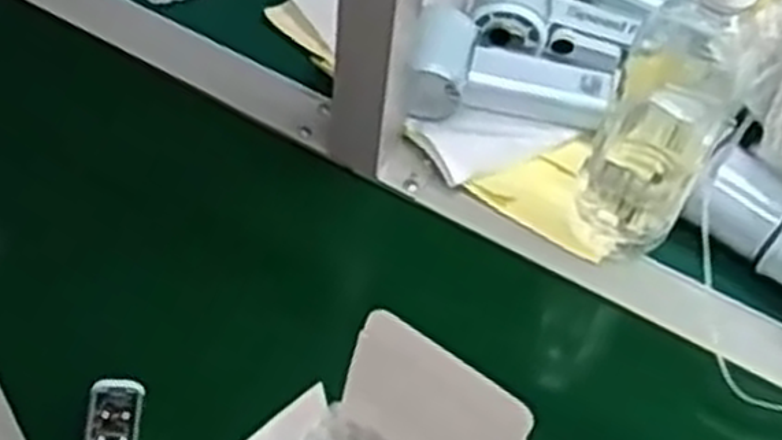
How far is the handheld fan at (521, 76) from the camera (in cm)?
71.2
